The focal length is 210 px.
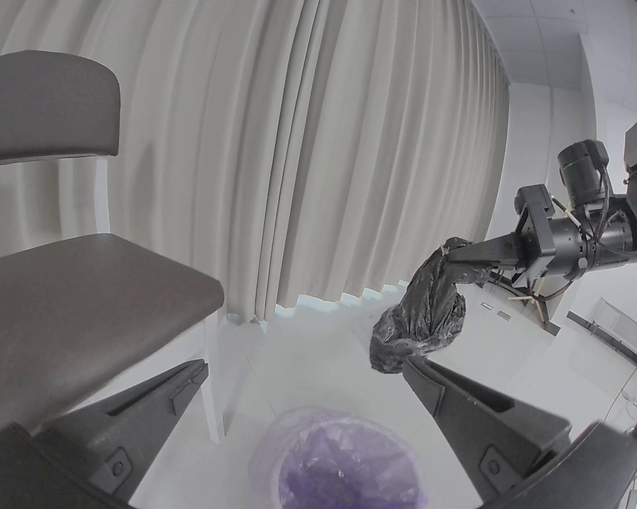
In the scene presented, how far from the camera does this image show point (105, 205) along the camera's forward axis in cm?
32.4

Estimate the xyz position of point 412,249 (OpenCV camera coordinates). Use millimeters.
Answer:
(680, -37, 1475)

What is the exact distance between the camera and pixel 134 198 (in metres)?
0.507

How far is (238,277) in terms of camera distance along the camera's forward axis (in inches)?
29.59

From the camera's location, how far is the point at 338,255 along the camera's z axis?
1009 mm

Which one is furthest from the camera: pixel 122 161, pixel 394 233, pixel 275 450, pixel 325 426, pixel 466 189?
pixel 466 189

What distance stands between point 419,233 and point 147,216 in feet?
5.163

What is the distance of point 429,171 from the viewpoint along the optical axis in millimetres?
1211

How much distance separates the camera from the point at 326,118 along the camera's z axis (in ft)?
2.372

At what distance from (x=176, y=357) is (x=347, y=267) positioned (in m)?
0.890

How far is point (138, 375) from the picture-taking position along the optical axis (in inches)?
6.12

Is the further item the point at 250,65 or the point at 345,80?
the point at 345,80

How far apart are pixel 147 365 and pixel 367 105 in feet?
3.546

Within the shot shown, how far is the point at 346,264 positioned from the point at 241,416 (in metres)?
0.772

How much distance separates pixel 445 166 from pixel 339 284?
1144 millimetres

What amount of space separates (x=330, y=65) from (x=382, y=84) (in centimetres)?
26.4

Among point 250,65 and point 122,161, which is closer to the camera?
point 122,161

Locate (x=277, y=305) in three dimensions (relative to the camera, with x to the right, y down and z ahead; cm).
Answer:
(-19.6, 25.1, 100.3)

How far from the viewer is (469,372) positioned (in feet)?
2.515

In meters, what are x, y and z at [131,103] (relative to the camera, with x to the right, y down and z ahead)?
(-0.553, -0.469, 0.410)

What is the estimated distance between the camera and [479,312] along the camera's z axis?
140.2cm

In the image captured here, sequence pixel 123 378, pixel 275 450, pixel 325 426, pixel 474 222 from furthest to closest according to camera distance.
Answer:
pixel 474 222
pixel 325 426
pixel 275 450
pixel 123 378

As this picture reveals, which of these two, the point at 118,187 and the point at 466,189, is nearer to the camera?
the point at 118,187
